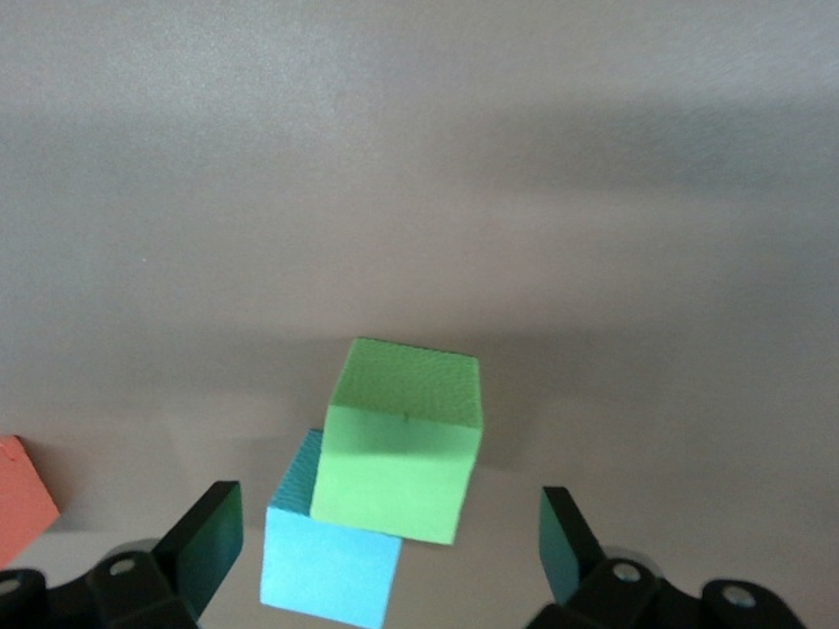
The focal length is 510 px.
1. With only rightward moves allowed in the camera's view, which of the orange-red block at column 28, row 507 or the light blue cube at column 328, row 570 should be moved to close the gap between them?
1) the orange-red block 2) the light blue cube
1) the orange-red block
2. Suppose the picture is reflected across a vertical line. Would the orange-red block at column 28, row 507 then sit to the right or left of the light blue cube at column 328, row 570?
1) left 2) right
2) right
